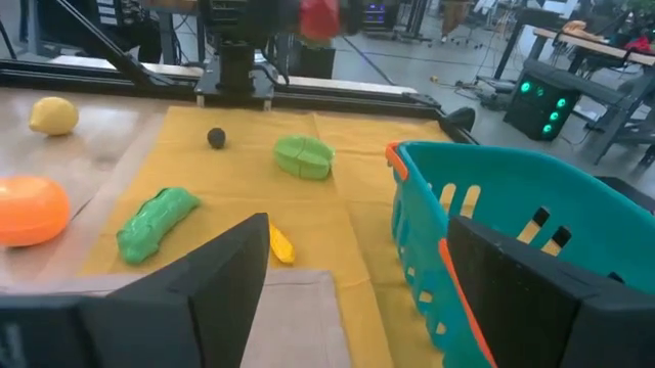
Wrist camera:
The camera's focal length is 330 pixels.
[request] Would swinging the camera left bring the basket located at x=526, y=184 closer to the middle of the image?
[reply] no
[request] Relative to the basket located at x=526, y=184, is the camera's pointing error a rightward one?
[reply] no
